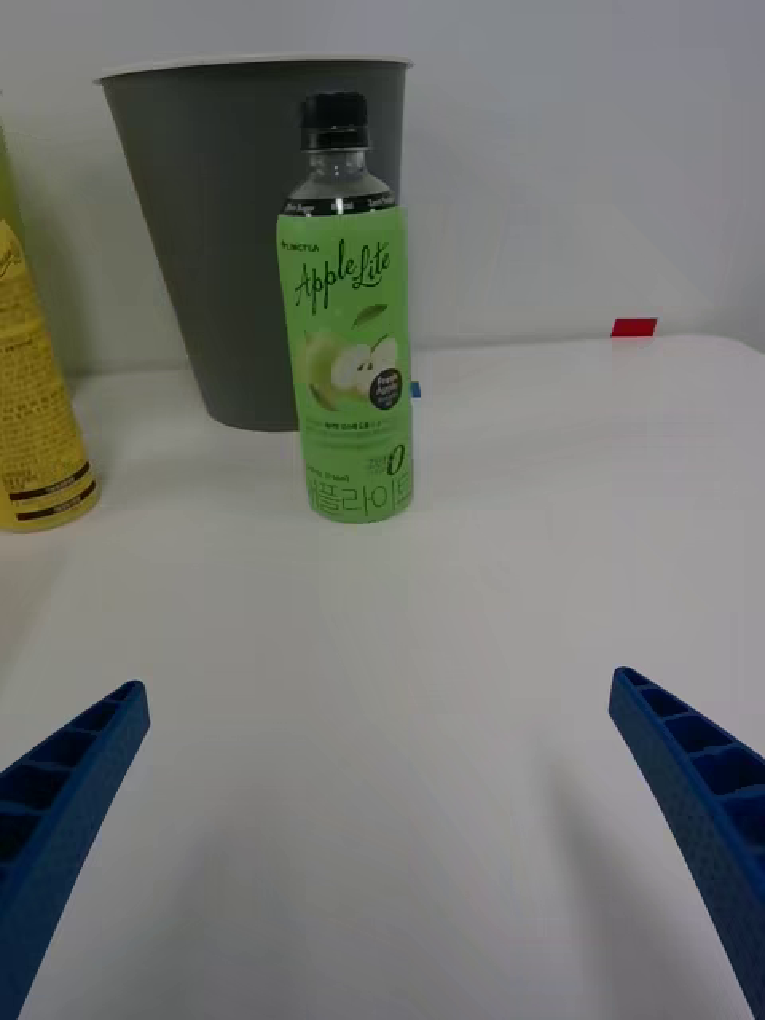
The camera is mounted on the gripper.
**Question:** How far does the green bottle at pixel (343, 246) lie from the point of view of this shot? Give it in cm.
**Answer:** Roughly 27.6 centimeters.

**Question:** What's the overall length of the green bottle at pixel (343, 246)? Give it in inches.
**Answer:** Roughly 8.0 inches.

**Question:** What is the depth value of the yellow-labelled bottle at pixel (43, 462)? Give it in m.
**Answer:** Roughly 0.348 meters.

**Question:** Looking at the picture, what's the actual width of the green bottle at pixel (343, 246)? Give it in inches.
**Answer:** Roughly 2.3 inches.

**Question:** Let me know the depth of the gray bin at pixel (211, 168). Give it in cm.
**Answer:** Roughly 36.5 centimeters.

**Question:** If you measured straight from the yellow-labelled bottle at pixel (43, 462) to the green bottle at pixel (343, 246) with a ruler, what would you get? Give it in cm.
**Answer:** Roughly 20.7 centimeters.

